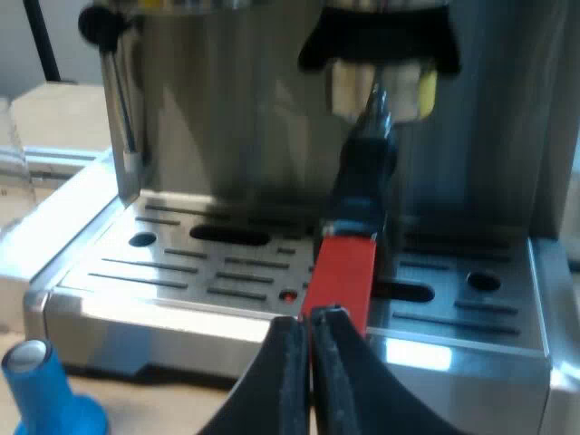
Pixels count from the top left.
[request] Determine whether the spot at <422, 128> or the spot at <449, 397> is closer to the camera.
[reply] spot at <449, 397>
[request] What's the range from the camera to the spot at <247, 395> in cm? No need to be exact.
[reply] 8
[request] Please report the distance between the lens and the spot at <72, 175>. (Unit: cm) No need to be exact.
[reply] 54
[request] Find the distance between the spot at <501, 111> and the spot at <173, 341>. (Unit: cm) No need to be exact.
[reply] 24
